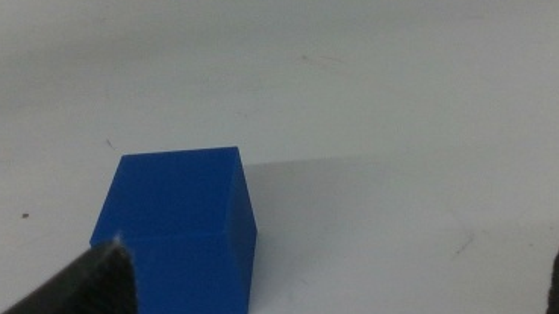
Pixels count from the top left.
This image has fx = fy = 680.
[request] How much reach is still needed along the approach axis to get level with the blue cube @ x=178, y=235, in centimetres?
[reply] 11.6
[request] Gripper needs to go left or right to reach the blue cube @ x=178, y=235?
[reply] left
